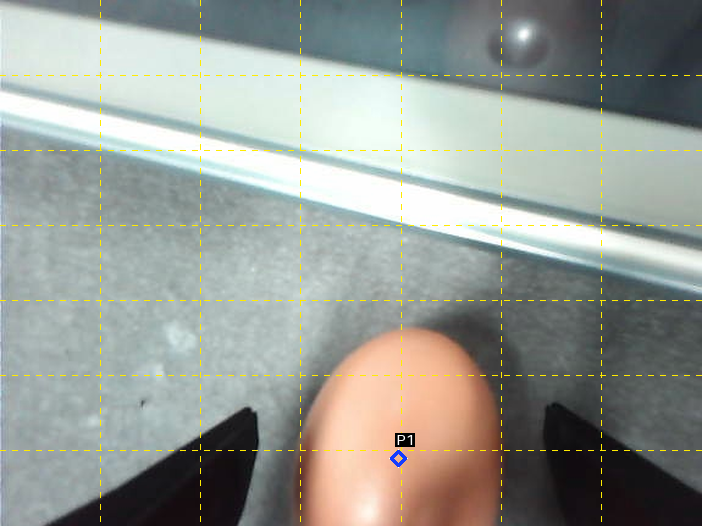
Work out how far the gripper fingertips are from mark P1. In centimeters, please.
about 1.9 centimetres
